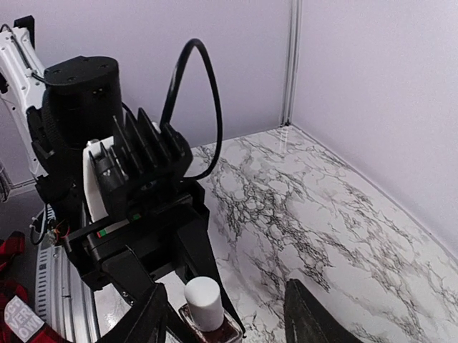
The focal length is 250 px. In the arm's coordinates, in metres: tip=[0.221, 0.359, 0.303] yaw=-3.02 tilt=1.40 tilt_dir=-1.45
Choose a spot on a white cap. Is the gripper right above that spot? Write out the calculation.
White cap: at (202, 293)
Going straight down, the gripper lands at: (225, 305)
Offset right in the picture ~ -0.010 m
Offset up in the picture ~ 0.001 m
Picture right, in the arm's axes = (cos(yaw), sin(yaw)) = (cos(-3.02), sin(-3.02)) = (-0.993, -0.121)
Picture up, in the arm's axes = (-sin(yaw), cos(yaw)) = (0.121, -0.993)
Move = offset right * picture right + offset up * picture up = -0.010 * (-0.993, -0.121) + 0.001 * (0.121, -0.993) = (0.010, 0.000) m
Goal = tip + move = (0.221, 0.359) + (0.010, 0.000) = (0.231, 0.359) m
Distance to move = sqrt(0.010**2 + 0.000**2) = 0.010 m
Lined up (within 0.02 m)? 0.010 < 0.02, so yes
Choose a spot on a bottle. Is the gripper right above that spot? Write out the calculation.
Bottle: at (204, 314)
Going straight down, the gripper lands at: (225, 305)
Offset right in the picture ~ -0.010 m
Offset up in the picture ~ -0.005 m
Picture right, in the arm's axes = (cos(yaw), sin(yaw)) = (cos(-3.02), sin(-3.02)) = (-0.993, -0.121)
Picture up, in the arm's axes = (-sin(yaw), cos(yaw)) = (0.121, -0.993)
Move = offset right * picture right + offset up * picture up = -0.010 * (-0.993, -0.121) + (-0.005) * (0.121, -0.993) = (0.009, 0.006) m
Goal = tip + move = (0.221, 0.359) + (0.009, 0.006) = (0.230, 0.365) m
Distance to move = sqrt(0.009**2 + 0.006**2) = 0.011 m
Lined up (within 0.02 m)? 0.011 < 0.02, so yes
